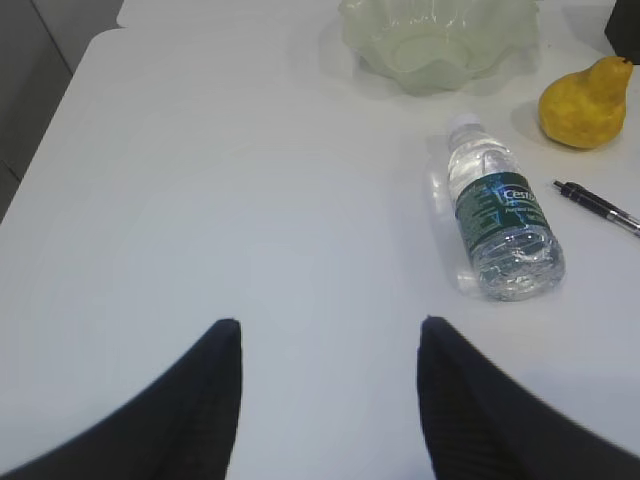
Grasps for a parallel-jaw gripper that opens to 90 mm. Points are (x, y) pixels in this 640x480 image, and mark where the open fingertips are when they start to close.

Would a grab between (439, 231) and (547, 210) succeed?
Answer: Yes

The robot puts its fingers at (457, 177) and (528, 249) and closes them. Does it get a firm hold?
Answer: No

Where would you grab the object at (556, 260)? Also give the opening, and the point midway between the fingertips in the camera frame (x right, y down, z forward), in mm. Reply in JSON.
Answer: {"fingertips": [[440, 224], [539, 198]], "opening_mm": 87, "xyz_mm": [137, -10, 398]}

